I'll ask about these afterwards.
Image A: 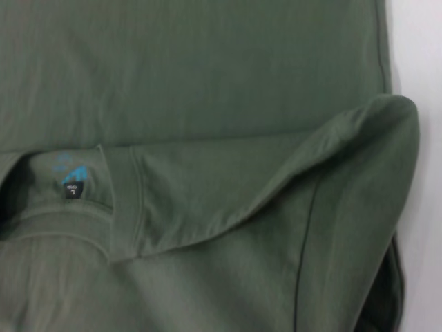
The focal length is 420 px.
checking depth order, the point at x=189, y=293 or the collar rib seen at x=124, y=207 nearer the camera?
The point at x=189, y=293 is closer to the camera.
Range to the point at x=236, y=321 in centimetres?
Around 24.7 cm.
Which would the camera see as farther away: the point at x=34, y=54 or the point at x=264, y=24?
It's the point at x=34, y=54.
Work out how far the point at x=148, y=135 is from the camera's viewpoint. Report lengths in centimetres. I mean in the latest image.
Looks like 32.8 cm.
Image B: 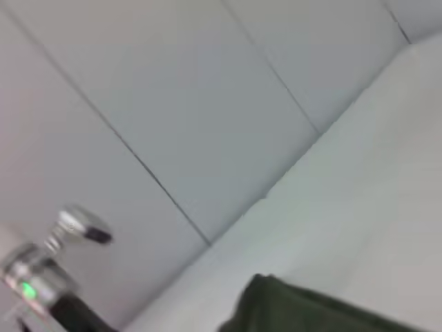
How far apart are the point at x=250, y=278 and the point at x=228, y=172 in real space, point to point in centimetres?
I'd say 33.9 cm.
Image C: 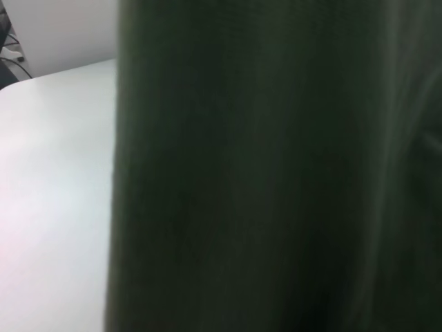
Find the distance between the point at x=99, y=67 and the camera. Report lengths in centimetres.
63.1 cm or so.
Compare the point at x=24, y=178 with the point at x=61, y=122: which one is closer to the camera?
The point at x=24, y=178, by the look of it.
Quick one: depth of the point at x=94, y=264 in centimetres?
It's about 27.1 cm away.
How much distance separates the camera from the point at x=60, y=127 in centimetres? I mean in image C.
Close to 46.3 cm.
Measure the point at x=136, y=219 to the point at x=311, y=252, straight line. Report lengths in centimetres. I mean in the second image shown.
Estimated: 41.0 cm.
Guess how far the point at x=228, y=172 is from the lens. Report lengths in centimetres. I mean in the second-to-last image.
96.6 cm.
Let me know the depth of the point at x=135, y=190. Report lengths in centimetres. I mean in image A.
That's 31.9 cm.
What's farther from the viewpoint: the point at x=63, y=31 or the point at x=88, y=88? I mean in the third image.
The point at x=63, y=31, I'd say.
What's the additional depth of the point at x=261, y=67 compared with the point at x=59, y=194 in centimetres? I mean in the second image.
The point at x=261, y=67 sits 19.0 cm further back.
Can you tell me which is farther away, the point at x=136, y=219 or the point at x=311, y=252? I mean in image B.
The point at x=136, y=219 lies farther out.
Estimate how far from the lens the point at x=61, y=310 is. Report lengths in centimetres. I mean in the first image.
Estimated at 32.6 cm.
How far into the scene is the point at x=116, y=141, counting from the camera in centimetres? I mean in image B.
87.4 cm.
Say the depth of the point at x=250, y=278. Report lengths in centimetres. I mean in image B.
Estimated at 67.2 cm.
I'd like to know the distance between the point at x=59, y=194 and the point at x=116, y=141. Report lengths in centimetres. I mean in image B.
Estimated: 15.4 cm.
